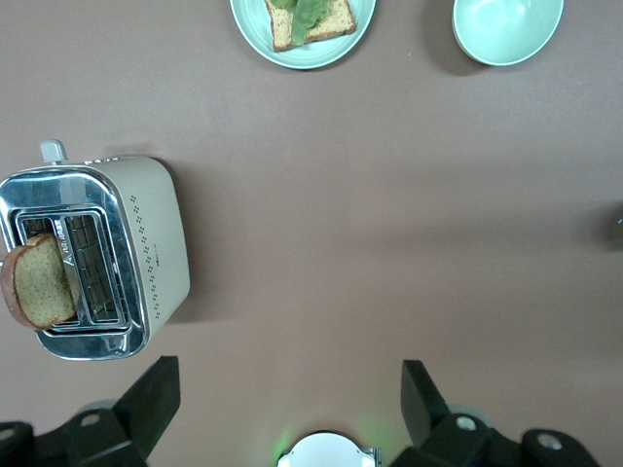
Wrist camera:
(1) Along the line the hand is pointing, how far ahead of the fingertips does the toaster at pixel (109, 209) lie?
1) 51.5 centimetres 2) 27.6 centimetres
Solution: 2
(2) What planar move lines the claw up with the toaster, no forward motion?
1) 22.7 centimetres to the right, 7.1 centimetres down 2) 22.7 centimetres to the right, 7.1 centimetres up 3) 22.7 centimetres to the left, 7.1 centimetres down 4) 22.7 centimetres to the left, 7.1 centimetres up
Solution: 4
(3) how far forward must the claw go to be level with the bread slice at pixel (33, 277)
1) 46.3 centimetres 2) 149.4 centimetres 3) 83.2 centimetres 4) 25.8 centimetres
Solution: 4
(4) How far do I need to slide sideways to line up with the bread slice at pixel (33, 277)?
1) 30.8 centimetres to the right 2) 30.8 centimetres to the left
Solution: 2
